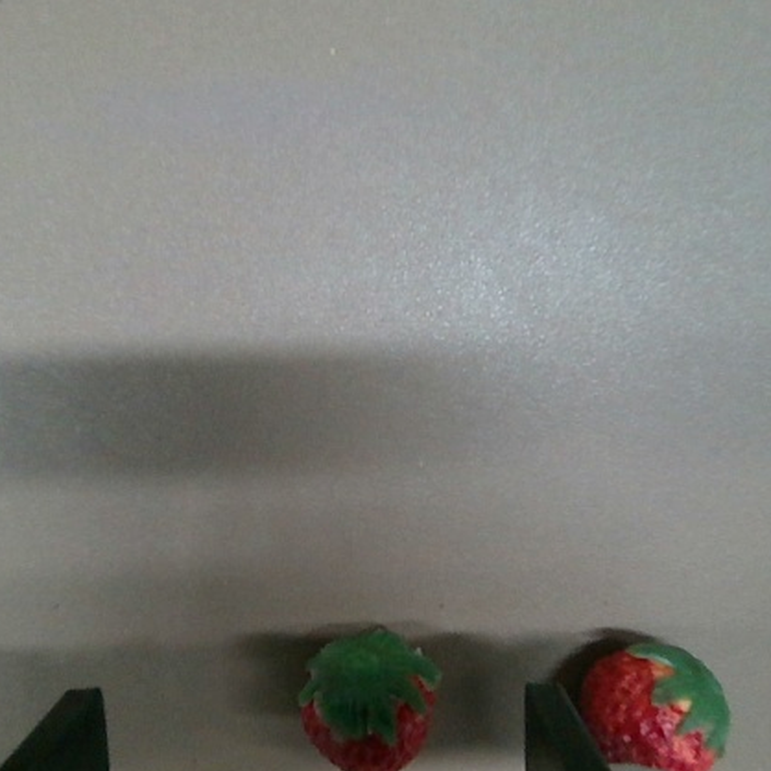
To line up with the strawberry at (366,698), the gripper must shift right.
